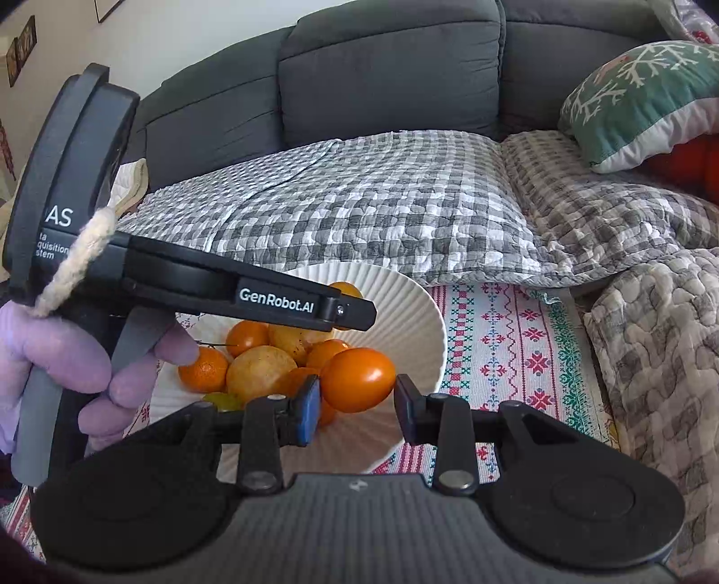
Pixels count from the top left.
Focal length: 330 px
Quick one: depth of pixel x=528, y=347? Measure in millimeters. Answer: That's 213 mm.
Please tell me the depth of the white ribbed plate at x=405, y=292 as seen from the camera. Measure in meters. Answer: Looks like 0.237 m.
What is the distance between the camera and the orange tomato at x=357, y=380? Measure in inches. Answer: It's about 5.2 in away.
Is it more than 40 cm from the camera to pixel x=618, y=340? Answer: no
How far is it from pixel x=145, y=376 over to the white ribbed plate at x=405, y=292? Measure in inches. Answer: The distance is about 7.0 in.
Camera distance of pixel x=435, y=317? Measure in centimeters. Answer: Its depth is about 20.4 cm.
